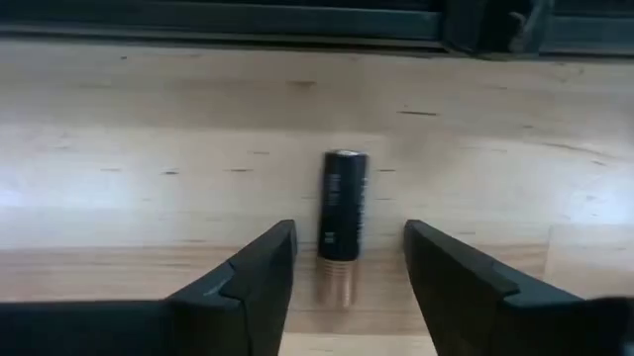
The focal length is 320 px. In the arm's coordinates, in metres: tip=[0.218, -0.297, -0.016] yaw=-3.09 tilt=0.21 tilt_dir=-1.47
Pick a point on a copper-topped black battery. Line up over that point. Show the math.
Copper-topped black battery: pixel (344, 162)
Spot straight below the gripper: (353, 234)
Offset right in the picture ~ -0.005 m
Offset up in the picture ~ 0.025 m
Picture right, in the arm's axes = (cos(yaw), sin(yaw)) = (cos(-3.09), sin(-3.09)) = (-0.999, -0.052)
Picture up, in the arm's axes = (-sin(yaw), cos(yaw)) = (0.052, -0.999)
Move = offset right * picture right + offset up * picture up = -0.005 * (-0.999, -0.052) + 0.025 * (0.052, -0.999) = (0.006, -0.025) m
New position = tip + move = (0.218, -0.297) + (0.006, -0.025) = (0.224, -0.322) m
Length of the move = sqrt(0.006**2 + (-0.025)**2) = 0.026 m
Lined up to begin with (within 0.02 m)? 0.026 >= 0.02, so no
